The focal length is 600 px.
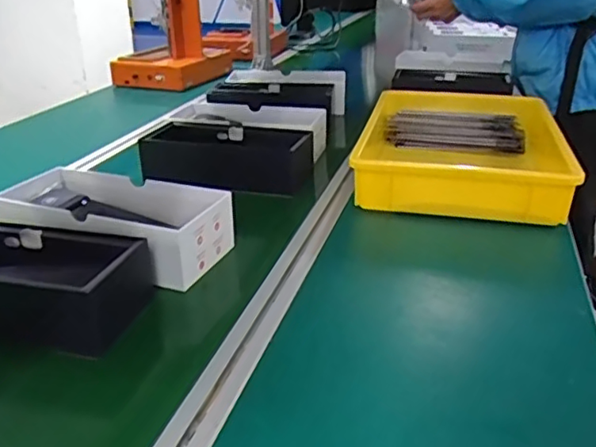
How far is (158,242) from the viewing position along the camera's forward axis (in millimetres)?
632

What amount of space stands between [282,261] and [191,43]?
1024 mm

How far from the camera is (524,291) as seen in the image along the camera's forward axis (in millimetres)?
650

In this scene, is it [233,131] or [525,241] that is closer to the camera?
[525,241]

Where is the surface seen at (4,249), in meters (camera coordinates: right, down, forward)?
(-0.317, 0.028, 0.648)

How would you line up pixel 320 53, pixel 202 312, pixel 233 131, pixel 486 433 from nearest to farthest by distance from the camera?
pixel 486 433 → pixel 202 312 → pixel 233 131 → pixel 320 53

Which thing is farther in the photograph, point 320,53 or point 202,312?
point 320,53

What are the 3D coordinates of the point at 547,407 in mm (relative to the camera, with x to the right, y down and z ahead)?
(200, 148, 483)

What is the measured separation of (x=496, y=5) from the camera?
3.782 ft

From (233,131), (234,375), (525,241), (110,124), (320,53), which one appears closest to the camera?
(234,375)

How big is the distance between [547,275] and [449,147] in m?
0.415

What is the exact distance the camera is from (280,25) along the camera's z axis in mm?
2147

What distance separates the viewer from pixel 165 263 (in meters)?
0.642

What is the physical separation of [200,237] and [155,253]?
55mm

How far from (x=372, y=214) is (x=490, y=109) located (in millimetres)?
409

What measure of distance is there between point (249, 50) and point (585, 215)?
1.073m

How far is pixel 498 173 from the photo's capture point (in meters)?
0.736

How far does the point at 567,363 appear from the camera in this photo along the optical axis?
0.532m

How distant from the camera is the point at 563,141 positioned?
0.885 metres

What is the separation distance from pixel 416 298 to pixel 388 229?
6.40 inches

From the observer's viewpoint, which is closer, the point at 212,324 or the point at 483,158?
the point at 212,324

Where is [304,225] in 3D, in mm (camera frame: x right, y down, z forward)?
(9, 3, 795)

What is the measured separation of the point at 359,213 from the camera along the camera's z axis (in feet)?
2.680
